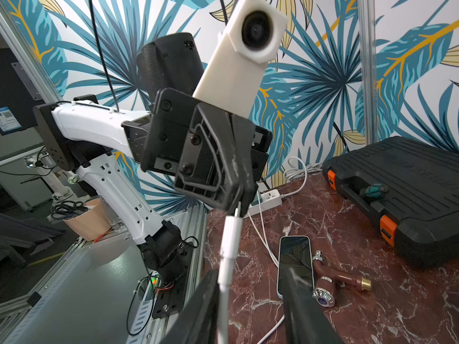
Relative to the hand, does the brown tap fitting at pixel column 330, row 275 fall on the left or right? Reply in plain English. Relative to my fingers, the brown tap fitting at pixel column 330, row 275 is on my right.
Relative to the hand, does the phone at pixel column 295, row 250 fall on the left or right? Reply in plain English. Relative to my fingers, the phone at pixel column 295, row 250 is on my right.
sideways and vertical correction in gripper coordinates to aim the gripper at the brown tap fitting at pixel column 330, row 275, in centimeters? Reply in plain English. Aligning the claw with the brown tap fitting at pixel column 330, row 275 in the end effector's frame takes 15.6 cm to the right and 25.5 cm down.
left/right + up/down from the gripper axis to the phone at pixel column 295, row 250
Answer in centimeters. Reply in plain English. Aligning the claw with the phone at pixel column 295, row 250 in the end effector's frame takes 10.7 cm to the right and 28.1 cm down.
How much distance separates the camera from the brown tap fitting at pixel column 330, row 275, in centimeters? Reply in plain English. The camera sees the brown tap fitting at pixel column 330, row 275 at a depth of 37.9 cm.
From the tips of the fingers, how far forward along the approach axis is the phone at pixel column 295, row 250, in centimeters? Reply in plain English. The phone at pixel column 295, row 250 lies ahead of the gripper tips, along the gripper axis, by 27.2 cm.
